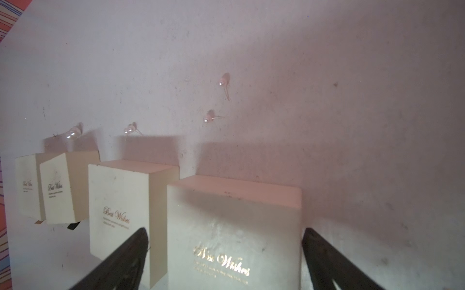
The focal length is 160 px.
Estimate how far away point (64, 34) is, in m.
0.258
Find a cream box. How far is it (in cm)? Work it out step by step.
Pixel: (63, 171)
Opposite edges: (68, 152), (75, 222)
Size in the image = sqrt((75 - 68)^2 + (222 - 152)^2) = 70 px
Actual size ≈ 7.9 cm
Distance from the camera = focal length * actual size / size in the image = 160 * 7.9 / 70 = 18.1 cm
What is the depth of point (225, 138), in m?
0.140
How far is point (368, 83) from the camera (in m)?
0.099
